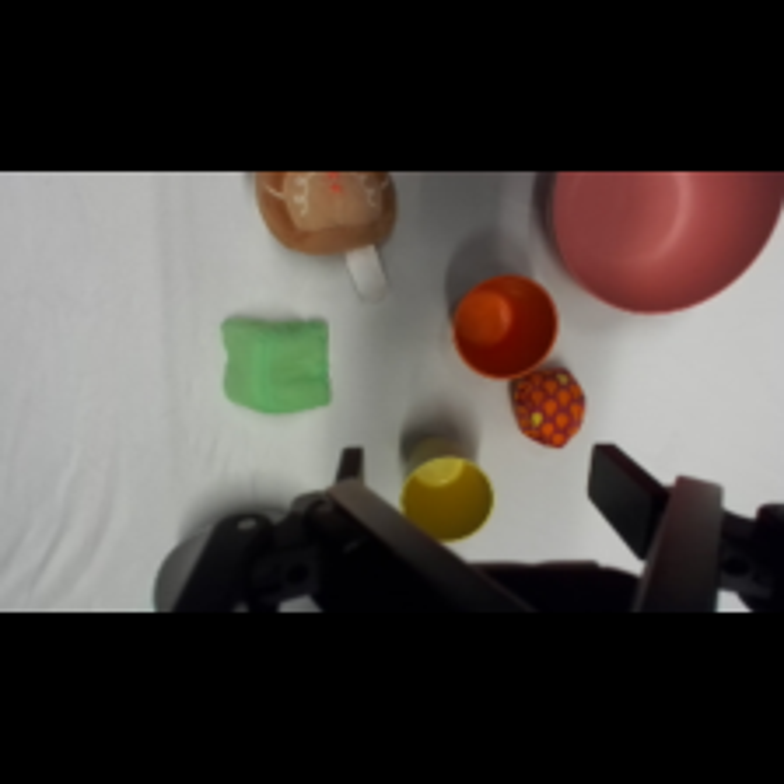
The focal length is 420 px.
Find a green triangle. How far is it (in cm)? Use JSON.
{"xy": [278, 362], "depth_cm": 36.4}
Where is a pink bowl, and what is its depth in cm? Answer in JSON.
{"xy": [656, 236], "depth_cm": 37.5}
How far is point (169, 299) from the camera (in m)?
0.386
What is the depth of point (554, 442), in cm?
37.4
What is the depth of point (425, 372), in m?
0.407
